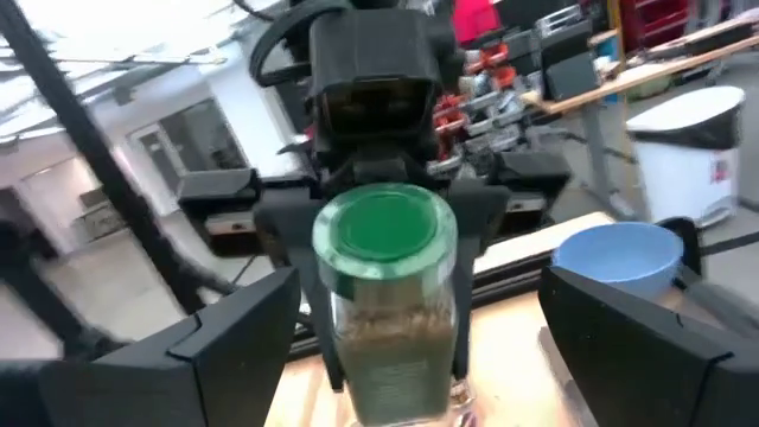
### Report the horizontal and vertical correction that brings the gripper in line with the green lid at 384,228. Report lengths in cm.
Adjust 0.9 cm to the left and 1.0 cm up.

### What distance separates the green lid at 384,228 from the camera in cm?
Estimated at 11.9 cm.

